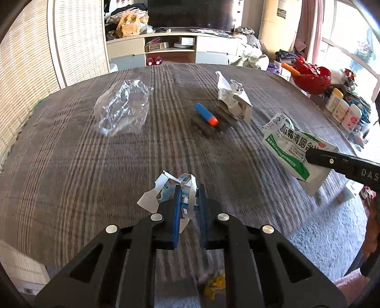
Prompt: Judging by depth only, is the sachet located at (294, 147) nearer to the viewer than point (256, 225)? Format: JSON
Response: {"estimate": false}

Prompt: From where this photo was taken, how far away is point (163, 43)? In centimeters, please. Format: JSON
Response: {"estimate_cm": 118}

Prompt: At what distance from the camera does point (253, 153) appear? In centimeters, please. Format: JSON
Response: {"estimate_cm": 19}

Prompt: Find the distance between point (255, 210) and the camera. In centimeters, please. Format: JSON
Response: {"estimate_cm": 14}

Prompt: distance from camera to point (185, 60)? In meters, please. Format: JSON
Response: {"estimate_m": 1.37}

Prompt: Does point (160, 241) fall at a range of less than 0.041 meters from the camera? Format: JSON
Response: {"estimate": false}

